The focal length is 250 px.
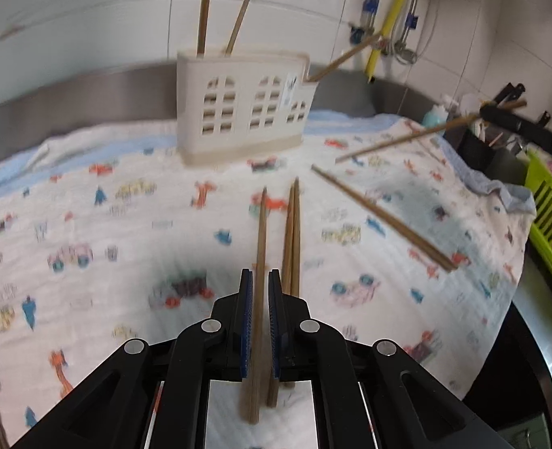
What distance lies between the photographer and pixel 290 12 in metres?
0.322

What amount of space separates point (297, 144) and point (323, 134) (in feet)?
0.281

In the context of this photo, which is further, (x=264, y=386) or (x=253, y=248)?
(x=253, y=248)

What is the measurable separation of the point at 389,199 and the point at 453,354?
227 millimetres

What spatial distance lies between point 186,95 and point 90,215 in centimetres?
16.7

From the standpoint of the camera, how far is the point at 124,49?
24.5cm

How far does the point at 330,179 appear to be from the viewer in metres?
0.329

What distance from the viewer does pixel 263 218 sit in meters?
0.260

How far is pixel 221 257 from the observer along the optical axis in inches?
8.57

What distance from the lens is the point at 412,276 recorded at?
24.4cm

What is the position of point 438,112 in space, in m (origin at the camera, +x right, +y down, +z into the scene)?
(0.418, -0.275, 0.486)

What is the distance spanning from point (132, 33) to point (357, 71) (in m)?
0.483

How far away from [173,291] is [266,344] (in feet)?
0.277

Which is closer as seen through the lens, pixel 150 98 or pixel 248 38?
pixel 150 98

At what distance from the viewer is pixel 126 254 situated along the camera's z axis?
0.641 feet

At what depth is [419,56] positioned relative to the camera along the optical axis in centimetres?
51.0

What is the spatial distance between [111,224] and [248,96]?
0.207 m

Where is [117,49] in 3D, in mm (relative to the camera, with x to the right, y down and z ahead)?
(-226, -253, 239)

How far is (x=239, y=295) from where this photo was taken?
0.097m

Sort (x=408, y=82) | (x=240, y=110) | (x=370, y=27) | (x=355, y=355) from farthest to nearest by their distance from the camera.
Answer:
(x=408, y=82), (x=370, y=27), (x=240, y=110), (x=355, y=355)

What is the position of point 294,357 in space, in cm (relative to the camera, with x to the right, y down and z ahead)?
(0.6, 4.0, 6.8)

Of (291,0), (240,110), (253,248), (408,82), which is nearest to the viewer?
(253,248)

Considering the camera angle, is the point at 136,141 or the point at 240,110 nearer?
the point at 240,110
